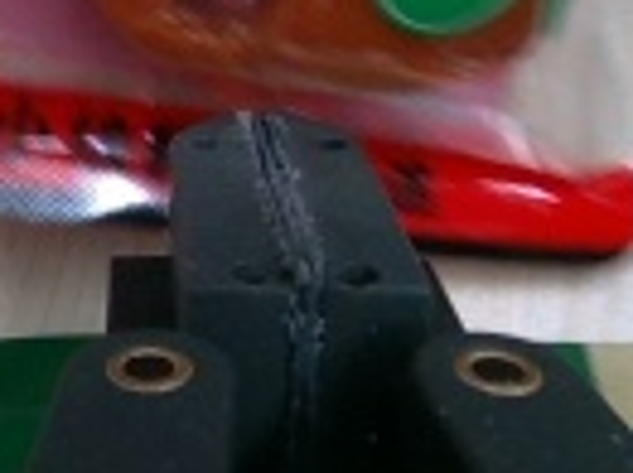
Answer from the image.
What's the distance from my viewpoint to the spot at pixel x=12, y=354?
a) 11 centimeters
b) 7 centimeters
Answer:
a) 11 centimeters
Guess how far the spot at pixel x=258, y=378 is from the lens.
a) 7 centimeters
b) 11 centimeters
c) 16 centimeters
Answer:
a) 7 centimeters
Taking depth into account, what's the distance between the spot at pixel x=287, y=296 and the spot at pixel x=12, y=354?
a) 11 centimeters
b) 5 centimeters
Answer:
b) 5 centimeters
What's the range from the camera to the spot at pixel x=572, y=21?
a) 121 centimeters
b) 15 centimeters
c) 61 centimeters
d) 31 centimeters
Answer:
b) 15 centimeters
What's the camera's distance to the spot at pixel x=572, y=345?
a) 20 centimeters
b) 13 centimeters
c) 9 centimeters
d) 6 centimeters
Answer:
b) 13 centimeters
